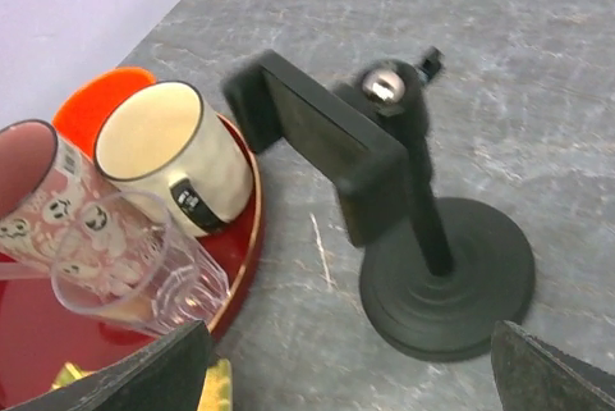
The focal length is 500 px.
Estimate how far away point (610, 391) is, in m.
0.092
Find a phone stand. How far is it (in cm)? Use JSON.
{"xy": [448, 269], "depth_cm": 30.5}
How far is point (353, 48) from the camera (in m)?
0.456
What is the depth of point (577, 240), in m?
0.314
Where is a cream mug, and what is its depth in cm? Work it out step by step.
Location: (166, 145)
Endpoints: (121, 104), (235, 218)
Size in pixels = √((235 − 121)² + (218 − 104)²) = 161 px
Real size ≈ 11.6 cm
Depth = focal length × real size / size in pixels = 500 × 11.6 / 161 = 36.0 cm
